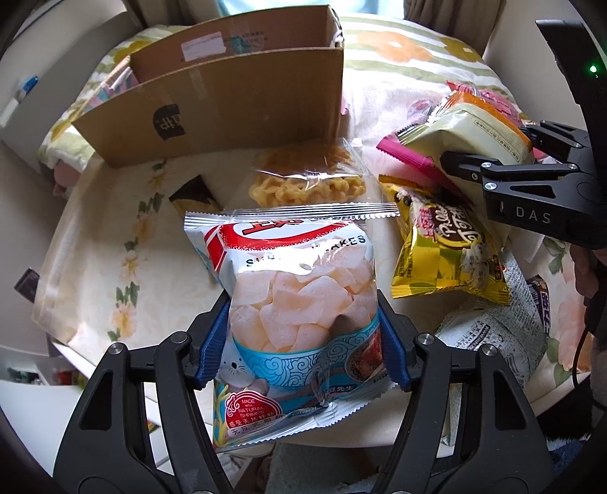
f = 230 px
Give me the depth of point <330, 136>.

0.20 m

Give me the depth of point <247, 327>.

0.08 m

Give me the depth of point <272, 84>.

0.15 m

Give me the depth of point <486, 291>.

0.10 m

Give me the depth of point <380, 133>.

0.21 m

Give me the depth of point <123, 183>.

0.23 m

